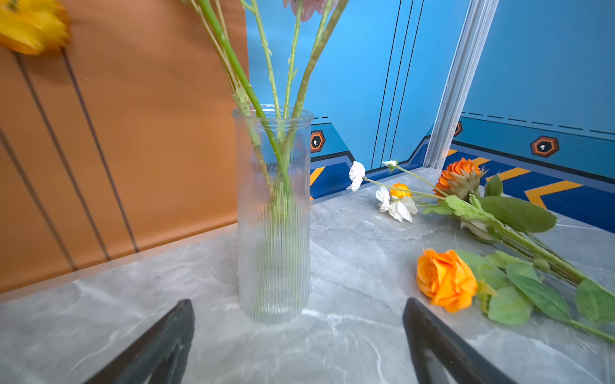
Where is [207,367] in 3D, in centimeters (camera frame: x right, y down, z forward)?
(-8.4, 15.3, 19.5)

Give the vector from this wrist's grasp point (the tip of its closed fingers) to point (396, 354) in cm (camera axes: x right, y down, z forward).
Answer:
(9.6, 10.2, 11.6)

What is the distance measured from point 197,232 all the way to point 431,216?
0.44m

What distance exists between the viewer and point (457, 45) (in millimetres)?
569

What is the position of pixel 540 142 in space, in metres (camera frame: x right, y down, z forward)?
(0.558, -0.098, 0.498)

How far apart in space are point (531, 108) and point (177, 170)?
0.76m

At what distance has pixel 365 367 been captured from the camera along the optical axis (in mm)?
200

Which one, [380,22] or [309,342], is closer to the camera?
[309,342]

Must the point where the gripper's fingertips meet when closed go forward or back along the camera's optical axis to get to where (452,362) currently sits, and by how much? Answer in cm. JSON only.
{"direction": "back", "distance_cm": 2.7}

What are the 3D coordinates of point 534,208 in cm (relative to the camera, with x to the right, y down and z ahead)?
(32.1, 2.7, 29.5)

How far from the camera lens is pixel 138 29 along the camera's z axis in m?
0.25

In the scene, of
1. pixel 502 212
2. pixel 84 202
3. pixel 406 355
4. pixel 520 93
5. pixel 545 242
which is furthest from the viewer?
pixel 520 93

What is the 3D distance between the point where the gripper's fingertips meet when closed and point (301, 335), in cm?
15.9

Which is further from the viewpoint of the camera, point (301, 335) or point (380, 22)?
point (380, 22)

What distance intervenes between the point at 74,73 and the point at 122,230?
197mm

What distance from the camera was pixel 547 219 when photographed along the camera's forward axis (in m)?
0.29

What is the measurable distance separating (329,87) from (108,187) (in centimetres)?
38.3

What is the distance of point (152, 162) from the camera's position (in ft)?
1.01

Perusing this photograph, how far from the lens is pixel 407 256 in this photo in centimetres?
32.5

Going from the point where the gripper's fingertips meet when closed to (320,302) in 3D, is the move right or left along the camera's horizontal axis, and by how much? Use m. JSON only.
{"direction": "right", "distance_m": 0.025}

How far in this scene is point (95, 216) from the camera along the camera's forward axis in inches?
11.61

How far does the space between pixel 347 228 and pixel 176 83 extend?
1.079 ft

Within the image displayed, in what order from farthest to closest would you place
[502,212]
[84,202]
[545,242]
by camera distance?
[545,242] > [502,212] > [84,202]

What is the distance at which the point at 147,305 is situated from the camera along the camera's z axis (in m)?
0.24

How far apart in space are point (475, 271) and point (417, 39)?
468mm

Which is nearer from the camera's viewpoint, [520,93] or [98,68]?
[98,68]

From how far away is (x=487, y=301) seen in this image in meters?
0.25
